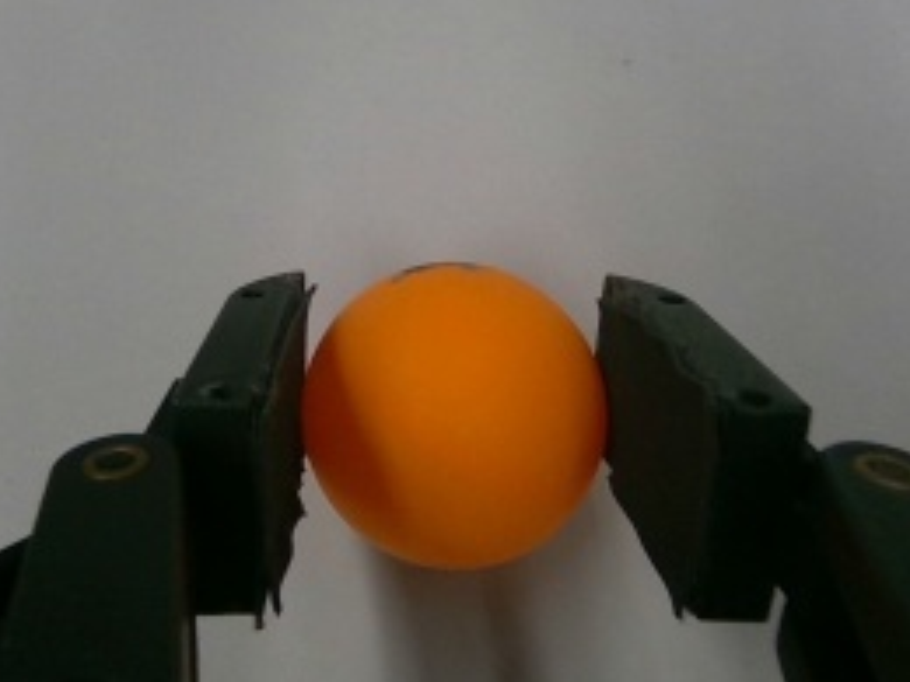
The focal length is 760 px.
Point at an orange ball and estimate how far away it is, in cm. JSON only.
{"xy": [453, 410], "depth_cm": 7.3}
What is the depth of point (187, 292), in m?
0.136
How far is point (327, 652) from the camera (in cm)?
11.6
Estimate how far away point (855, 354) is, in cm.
11.9
